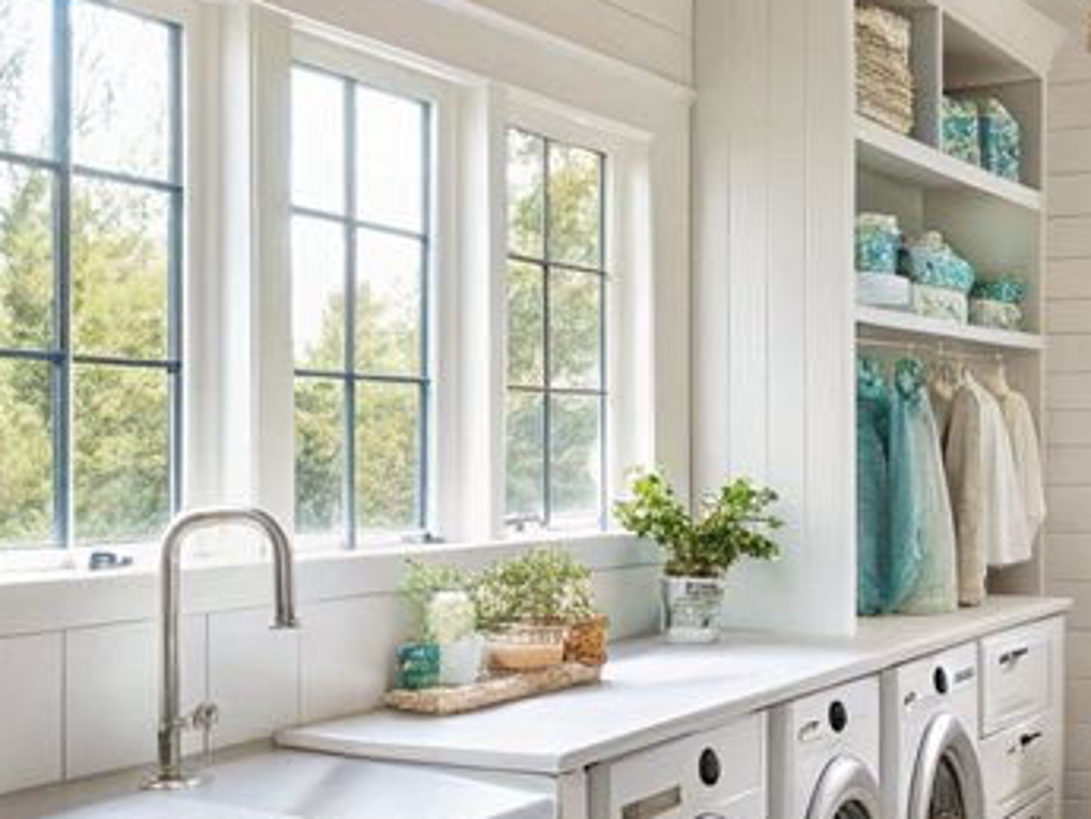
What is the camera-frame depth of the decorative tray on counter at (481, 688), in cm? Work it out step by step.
Edge pixels: (387, 711), (603, 670)
Actual size across the line of sight ≈ 35.6 cm
Size in the image = √((603 - 387)² + (711 - 670)²) = 220 px
Focal length ≈ 1850 px
Distance from the camera = focal length · actual size / size in the image = 1850 · 35.6 / 220 = 299.4 cm
